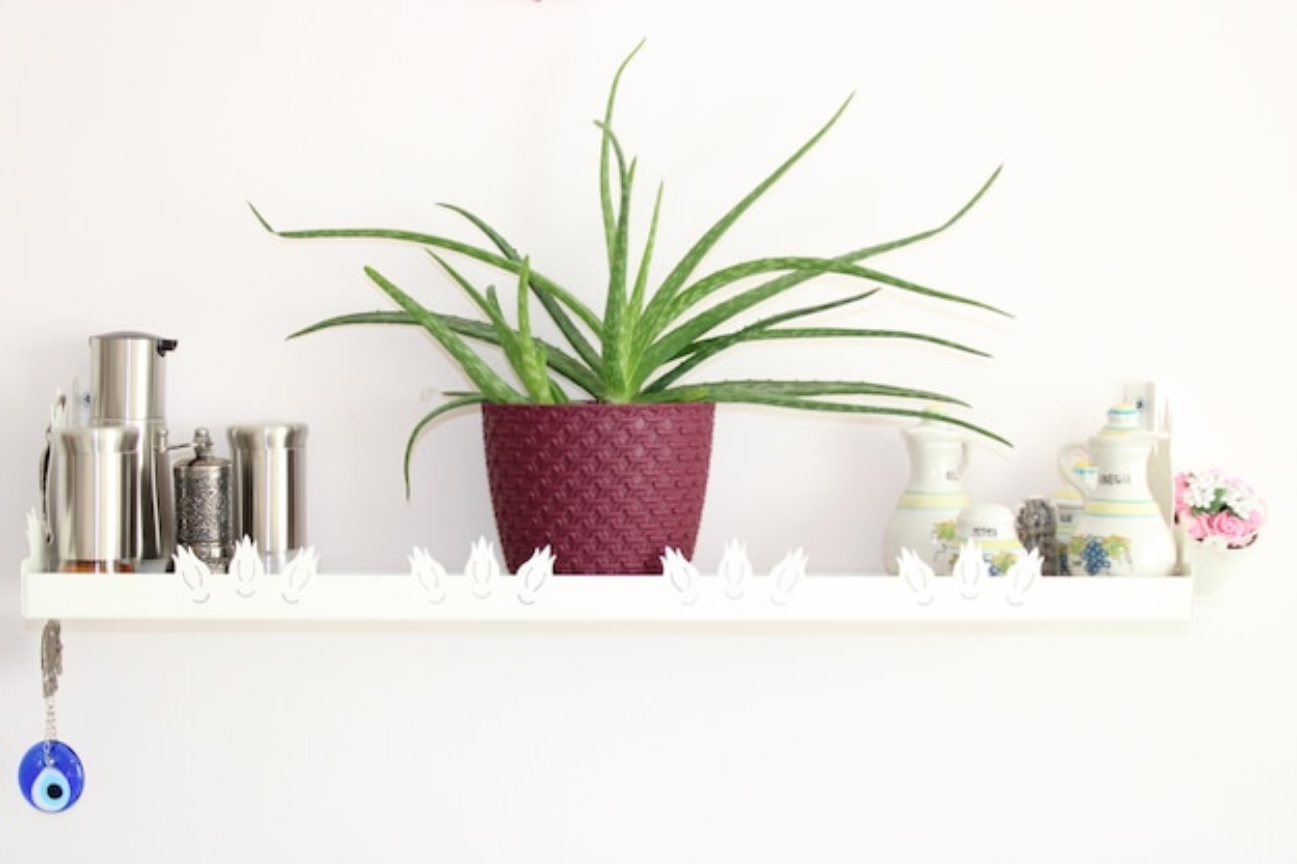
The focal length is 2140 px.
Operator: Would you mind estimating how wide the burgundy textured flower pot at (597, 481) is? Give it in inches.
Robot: I'd put it at 6 inches.
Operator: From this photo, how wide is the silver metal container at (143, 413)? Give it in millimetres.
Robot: Something like 53 millimetres.
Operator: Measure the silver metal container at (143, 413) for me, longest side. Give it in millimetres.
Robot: It measures roughly 176 millimetres.
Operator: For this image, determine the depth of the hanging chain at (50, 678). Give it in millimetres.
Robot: I'd estimate 1619 millimetres.
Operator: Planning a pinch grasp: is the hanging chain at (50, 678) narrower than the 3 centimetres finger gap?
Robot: Yes.
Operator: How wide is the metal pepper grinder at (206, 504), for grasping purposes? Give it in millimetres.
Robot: I'd put it at 39 millimetres.
